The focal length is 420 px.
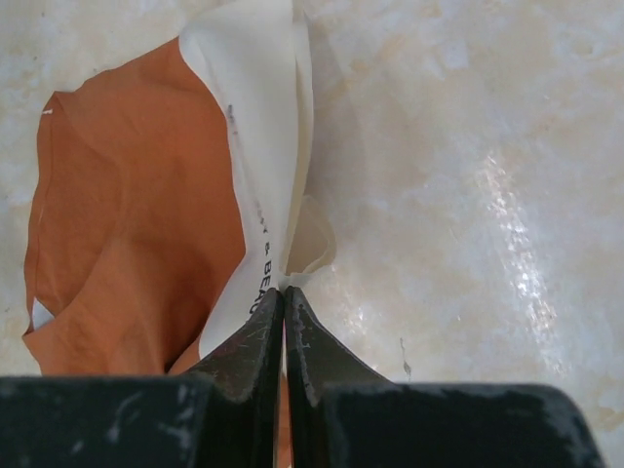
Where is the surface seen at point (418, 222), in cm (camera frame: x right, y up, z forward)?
(5.9, 0.6, 23.6)

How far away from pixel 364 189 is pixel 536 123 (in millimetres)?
94

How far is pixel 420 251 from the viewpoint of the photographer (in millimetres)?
238

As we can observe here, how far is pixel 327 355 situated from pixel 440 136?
17.5 cm

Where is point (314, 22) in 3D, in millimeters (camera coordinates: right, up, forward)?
(1, 119, 238)

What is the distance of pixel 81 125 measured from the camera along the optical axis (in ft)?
0.846

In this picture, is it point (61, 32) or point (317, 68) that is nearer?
point (317, 68)

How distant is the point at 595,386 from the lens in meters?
0.225

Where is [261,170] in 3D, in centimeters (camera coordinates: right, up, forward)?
(-2.2, 2.7, 18.1)

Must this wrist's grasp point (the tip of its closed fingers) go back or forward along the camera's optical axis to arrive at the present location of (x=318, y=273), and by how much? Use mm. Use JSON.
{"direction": "forward", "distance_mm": 101}

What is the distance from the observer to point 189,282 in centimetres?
25.1

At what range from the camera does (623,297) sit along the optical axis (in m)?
0.218

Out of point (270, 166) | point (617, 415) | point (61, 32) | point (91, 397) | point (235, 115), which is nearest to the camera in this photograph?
point (91, 397)

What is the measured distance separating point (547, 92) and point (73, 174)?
11.15 inches

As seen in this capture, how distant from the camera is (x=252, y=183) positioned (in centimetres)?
18.4

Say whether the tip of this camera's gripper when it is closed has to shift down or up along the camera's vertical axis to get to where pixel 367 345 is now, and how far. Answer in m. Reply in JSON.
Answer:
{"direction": "down", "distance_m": 0.044}

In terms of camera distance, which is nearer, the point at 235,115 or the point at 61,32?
the point at 235,115

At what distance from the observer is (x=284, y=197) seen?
169 mm

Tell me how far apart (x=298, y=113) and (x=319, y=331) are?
4.85 inches

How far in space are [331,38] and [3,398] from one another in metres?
0.242

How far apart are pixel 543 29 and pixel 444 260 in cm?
12.7

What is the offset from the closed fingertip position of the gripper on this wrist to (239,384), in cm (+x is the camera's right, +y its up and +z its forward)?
(-0.3, -0.3, -7.9)

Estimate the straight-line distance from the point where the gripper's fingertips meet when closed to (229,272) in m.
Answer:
0.104

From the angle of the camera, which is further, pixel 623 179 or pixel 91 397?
pixel 623 179

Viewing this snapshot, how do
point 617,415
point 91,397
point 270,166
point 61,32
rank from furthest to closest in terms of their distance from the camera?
point 61,32 → point 617,415 → point 270,166 → point 91,397

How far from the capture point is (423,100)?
0.754 feet

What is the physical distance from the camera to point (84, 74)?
0.892 feet
